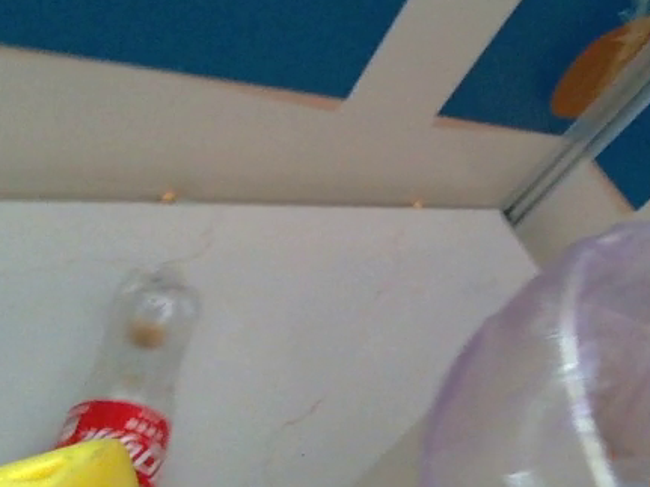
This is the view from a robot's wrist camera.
* **depth at the red-labelled bottle seen at 128,415 (cm):** 36
* **the spot at pixel 564,413 or the spot at pixel 159,125 farther away:** spot at pixel 159,125
* **depth to the spot at pixel 27,409 (cm):** 39
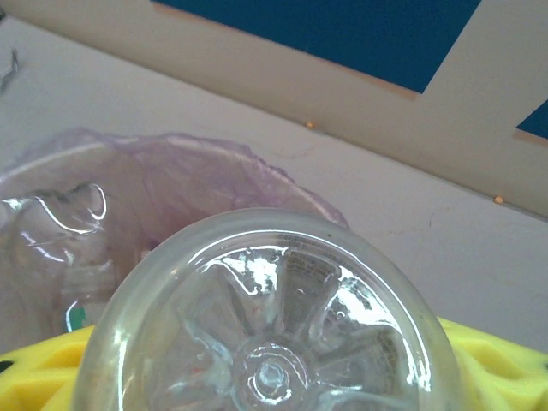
* **depth at the bottle seen at 265,342 (cm):** 8
* **the spot at pixel 443,31 or the spot at pixel 155,92 farther away:** spot at pixel 155,92
* **depth to the spot at pixel 336,80 (cm):** 48
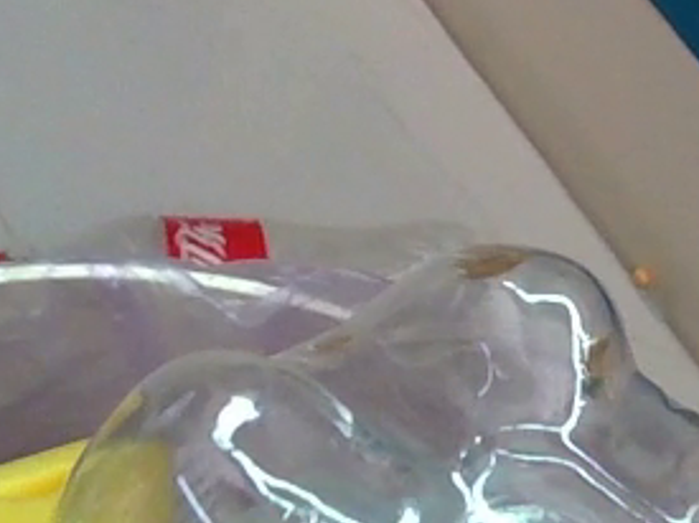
* **depth at the spot at pixel 339,44 (cm):** 60
* **the spot at pixel 247,204 or the red label seen at 209,242 farther away:** spot at pixel 247,204
* **depth to the spot at pixel 679,356 (cm):** 59
